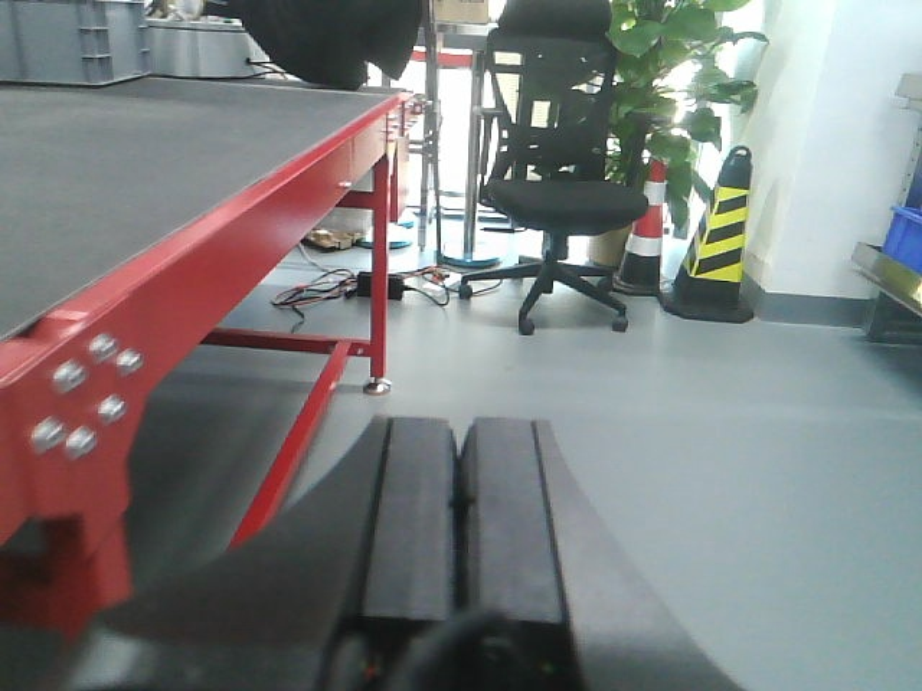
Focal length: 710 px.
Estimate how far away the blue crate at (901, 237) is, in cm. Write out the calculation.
Physical span: about 17.5 cm
Opposite edges: (901, 208), (901, 262)
Span in the image = 262 - 208 = 54 px
Depth = focal length * physical span / span in the image = 710 * 17.5 / 54 = 230.1 cm
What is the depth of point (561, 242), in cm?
257.5
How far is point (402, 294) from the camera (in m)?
2.739
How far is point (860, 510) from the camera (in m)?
1.609
